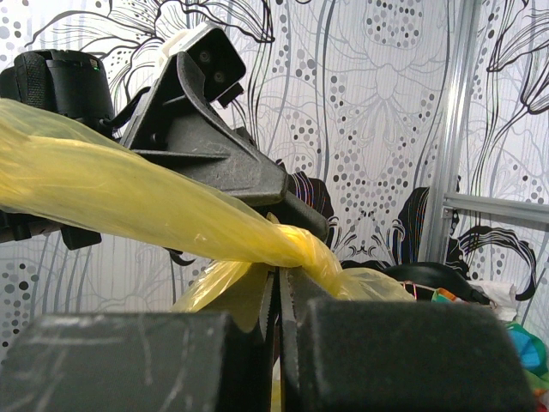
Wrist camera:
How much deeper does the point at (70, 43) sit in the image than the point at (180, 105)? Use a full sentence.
In this image, the point at (70, 43) is behind the point at (180, 105) by roughly 14.9 inches.
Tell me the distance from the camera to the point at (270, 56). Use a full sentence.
The distance between the lens and the point at (270, 56) is 25.6 inches.
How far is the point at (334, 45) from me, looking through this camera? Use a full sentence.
The camera is separated from the point at (334, 45) by 26.8 inches.
